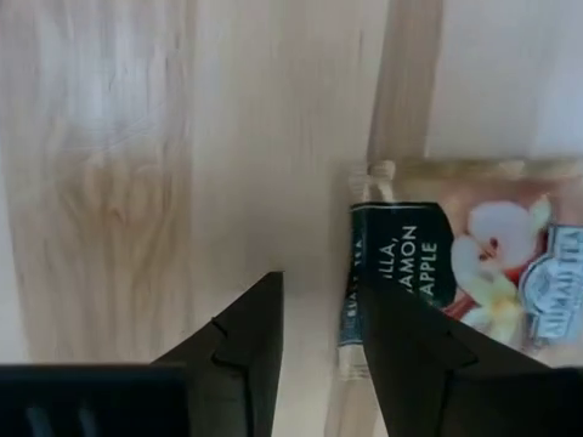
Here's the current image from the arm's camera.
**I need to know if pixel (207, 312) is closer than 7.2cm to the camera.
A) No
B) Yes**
A

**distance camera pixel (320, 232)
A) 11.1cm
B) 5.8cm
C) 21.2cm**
A

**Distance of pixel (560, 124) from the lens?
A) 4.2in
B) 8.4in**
A

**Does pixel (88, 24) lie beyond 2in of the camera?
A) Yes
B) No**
A

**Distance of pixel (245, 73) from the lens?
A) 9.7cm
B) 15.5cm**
A

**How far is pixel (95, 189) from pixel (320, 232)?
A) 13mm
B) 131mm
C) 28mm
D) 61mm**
D

